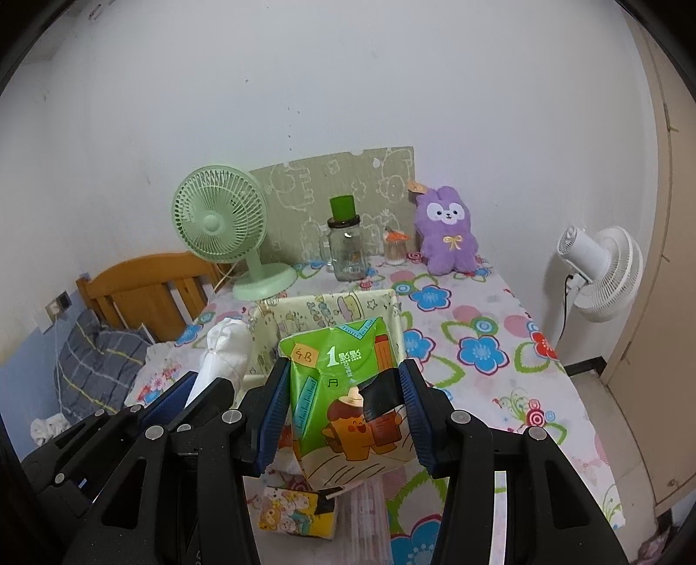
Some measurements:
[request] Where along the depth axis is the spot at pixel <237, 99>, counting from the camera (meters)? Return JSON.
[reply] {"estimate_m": 0.511}
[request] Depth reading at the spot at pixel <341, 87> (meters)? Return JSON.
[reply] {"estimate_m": 0.496}
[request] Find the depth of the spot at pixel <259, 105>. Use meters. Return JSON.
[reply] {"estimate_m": 0.525}
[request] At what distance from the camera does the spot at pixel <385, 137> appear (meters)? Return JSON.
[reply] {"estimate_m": 0.562}
